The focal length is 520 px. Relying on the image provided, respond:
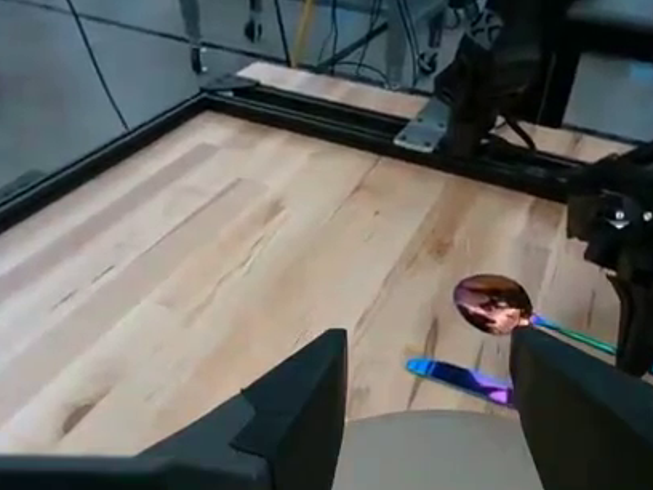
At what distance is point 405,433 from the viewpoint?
0.354 metres

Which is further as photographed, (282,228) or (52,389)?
(282,228)

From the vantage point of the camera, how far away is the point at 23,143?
2.331m

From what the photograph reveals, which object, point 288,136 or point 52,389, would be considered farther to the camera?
point 288,136

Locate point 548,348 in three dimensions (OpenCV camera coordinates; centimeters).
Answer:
(4.0, 1.8, 8.8)

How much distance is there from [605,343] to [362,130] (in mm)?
400

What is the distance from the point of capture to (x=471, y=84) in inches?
21.14

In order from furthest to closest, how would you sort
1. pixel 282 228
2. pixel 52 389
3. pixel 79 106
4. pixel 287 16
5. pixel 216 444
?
pixel 287 16 → pixel 79 106 → pixel 282 228 → pixel 52 389 → pixel 216 444

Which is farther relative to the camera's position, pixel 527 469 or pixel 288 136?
pixel 288 136

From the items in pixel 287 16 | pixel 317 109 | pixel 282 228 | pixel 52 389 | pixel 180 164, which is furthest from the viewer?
pixel 287 16

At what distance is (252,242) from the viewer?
0.523m

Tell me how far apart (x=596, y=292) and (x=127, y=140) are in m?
0.555

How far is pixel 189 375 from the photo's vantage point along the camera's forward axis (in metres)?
0.400

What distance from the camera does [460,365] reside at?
39.7 cm

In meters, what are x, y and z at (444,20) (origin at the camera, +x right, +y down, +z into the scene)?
(0.633, -1.201, 2.751)

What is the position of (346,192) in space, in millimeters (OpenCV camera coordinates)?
(24, -58, 588)

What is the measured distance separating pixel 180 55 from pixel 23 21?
1.214m

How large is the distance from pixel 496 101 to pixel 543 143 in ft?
0.537

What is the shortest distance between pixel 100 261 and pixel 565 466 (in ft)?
1.618

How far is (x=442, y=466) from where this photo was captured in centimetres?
33.4

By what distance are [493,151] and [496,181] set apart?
0.048 metres

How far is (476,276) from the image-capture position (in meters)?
0.478

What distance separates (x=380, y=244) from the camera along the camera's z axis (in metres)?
0.517
